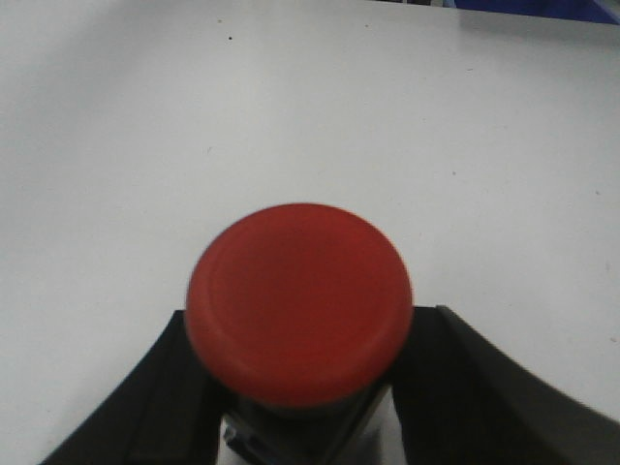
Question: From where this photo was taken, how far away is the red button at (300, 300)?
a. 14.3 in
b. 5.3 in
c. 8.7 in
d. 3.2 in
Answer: d

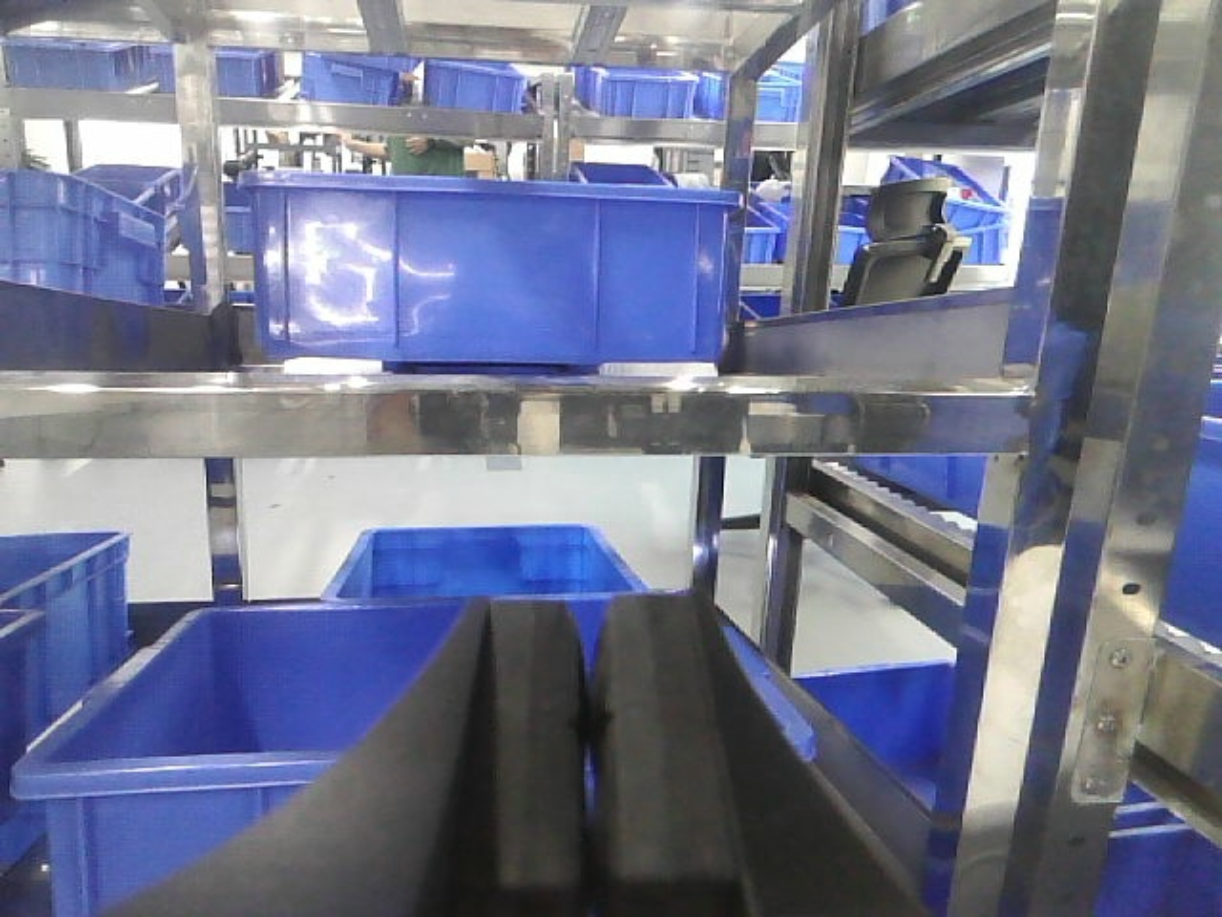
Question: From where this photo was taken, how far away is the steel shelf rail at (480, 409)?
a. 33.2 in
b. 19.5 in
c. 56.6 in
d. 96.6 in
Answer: b

